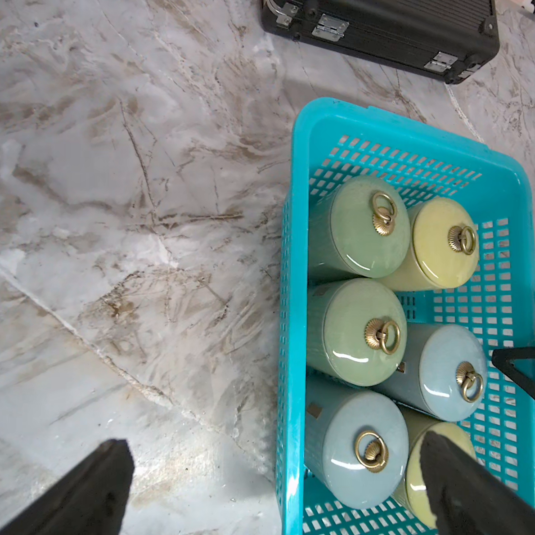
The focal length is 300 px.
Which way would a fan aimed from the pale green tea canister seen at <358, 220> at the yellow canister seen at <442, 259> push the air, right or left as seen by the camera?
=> Right.
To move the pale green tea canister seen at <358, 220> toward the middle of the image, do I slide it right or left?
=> Left.
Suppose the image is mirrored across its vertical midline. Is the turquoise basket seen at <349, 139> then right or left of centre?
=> Left.
